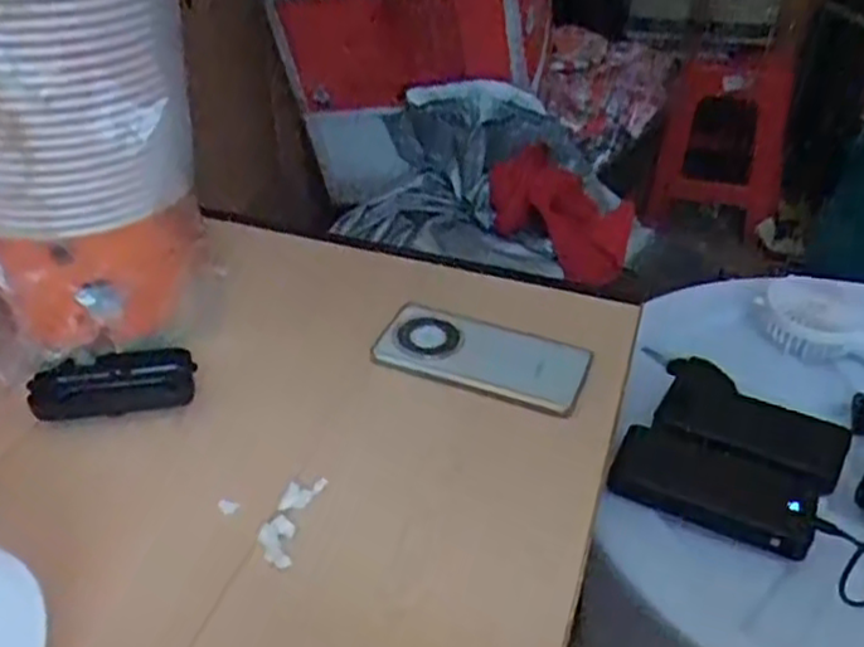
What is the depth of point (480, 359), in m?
0.650
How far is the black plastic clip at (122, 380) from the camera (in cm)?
60.9
